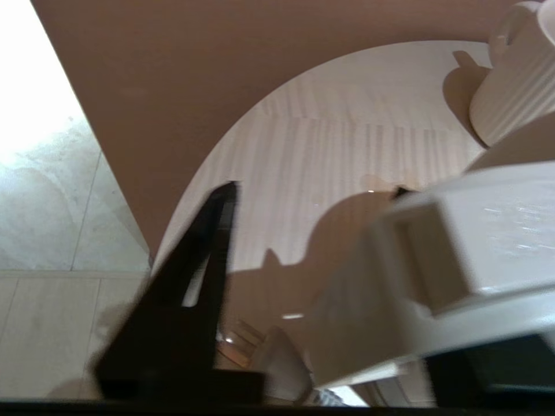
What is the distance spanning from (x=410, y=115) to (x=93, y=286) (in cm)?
97.1

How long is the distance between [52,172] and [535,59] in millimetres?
1285

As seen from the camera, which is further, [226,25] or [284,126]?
[226,25]

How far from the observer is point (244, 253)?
0.265 meters

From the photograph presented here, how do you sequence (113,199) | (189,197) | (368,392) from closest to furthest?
(368,392) → (189,197) → (113,199)

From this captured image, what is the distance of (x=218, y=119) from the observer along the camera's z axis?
0.545 m

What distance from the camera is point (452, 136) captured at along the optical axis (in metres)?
0.349

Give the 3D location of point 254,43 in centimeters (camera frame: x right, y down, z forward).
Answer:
(-2.7, -18.8, 43.8)

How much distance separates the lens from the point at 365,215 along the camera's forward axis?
11.52 inches

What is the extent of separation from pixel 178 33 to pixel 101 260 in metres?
0.828

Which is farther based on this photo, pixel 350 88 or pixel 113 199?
pixel 113 199

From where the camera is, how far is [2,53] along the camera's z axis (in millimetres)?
1436

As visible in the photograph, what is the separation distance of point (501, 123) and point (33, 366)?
1.091 m

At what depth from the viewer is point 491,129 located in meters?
0.338

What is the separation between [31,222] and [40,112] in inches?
17.20

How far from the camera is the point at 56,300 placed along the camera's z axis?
1005 millimetres

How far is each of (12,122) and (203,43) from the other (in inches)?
45.92

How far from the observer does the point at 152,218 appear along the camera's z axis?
80.7 centimetres

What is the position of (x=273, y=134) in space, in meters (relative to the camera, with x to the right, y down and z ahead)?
(-0.003, -0.061, 0.319)

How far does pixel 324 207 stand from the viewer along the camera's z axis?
292mm

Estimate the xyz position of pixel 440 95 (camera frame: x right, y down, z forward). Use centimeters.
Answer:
(16.0, -11.1, 37.2)

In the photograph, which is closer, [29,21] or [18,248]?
[18,248]

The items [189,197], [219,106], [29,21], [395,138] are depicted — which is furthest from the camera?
[29,21]
